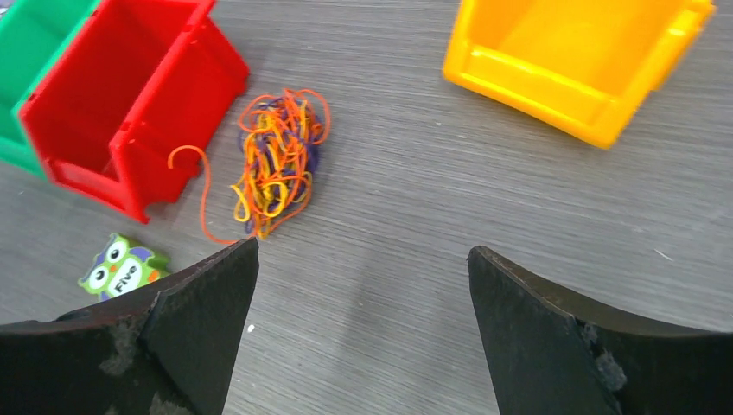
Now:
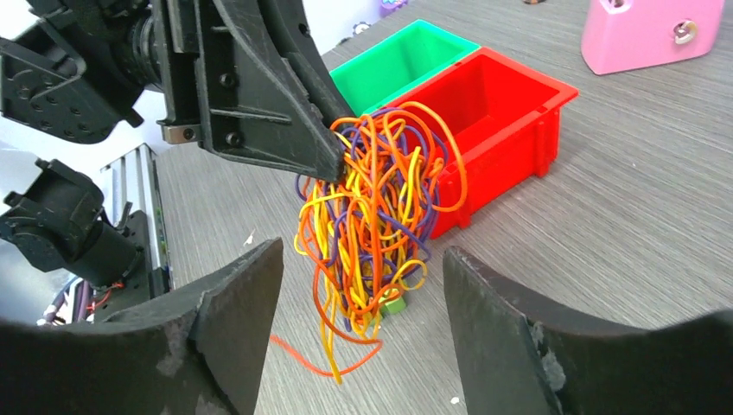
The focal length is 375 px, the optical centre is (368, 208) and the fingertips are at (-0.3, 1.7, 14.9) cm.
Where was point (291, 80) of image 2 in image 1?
out of view
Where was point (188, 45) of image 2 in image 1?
out of view
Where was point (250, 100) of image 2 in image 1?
out of view
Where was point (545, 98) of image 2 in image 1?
[188, 15]
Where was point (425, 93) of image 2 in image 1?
[74, 56]
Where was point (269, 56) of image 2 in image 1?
out of view
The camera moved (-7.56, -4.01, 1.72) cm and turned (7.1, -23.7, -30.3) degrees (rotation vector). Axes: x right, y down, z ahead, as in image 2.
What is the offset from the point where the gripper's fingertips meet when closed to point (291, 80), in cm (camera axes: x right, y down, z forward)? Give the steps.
In image 1: out of view, so can't triangulate
Depth by eye ≈ 16.9 cm
Right of the camera = (x - centre x) × depth / focal length = (291 - 368) × 16.9 / 375 = -3.5 cm
Down from the camera = (y - centre y) × depth / focal length = (80 - 208) × 16.9 / 375 = -5.8 cm
From the fingertips = (right, down, depth) - fingertips = (-3.5, -5.8, 16.9) - (-0.3, 1.7, 14.9) = (-3.2, -7.5, 2.0) cm
Between the fingers? no
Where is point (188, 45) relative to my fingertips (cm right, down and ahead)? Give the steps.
In image 1: out of view, so can't triangulate
Depth by eye ≈ 17.7 cm
Right of the camera = (x - centre x) × depth / focal length = (188 - 368) × 17.7 / 375 = -8.5 cm
Down from the camera = (y - centre y) × depth / focal length = (45 - 208) × 17.7 / 375 = -7.7 cm
From the fingertips = (right, down, depth) - fingertips = (-8.5, -7.7, 17.7) - (-0.3, 1.7, 14.9) = (-8.2, -9.4, 2.8) cm
Between the fingers? no
